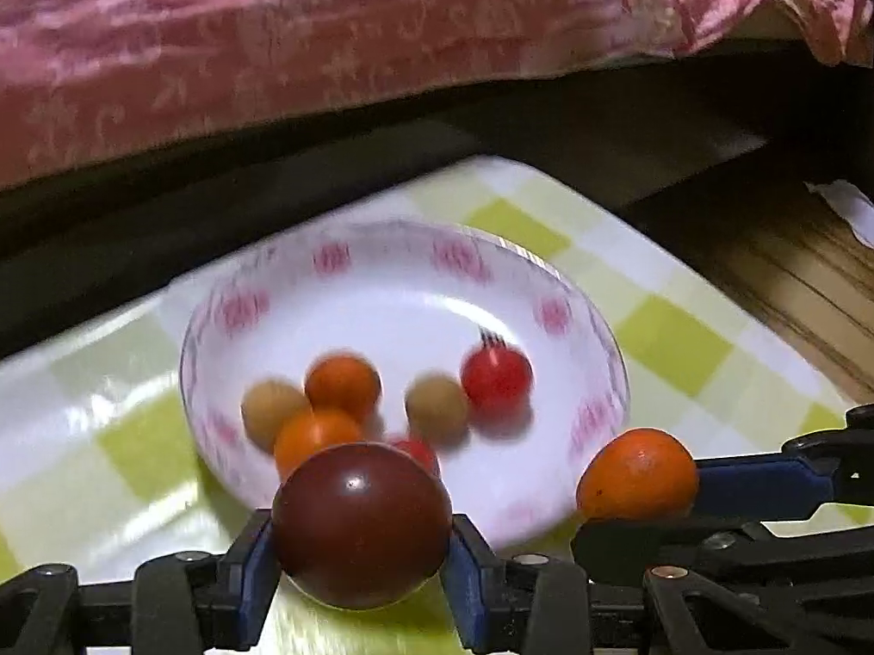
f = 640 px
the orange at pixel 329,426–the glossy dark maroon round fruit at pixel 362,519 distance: 4 inches.
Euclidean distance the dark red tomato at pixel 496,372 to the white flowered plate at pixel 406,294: 3 inches.
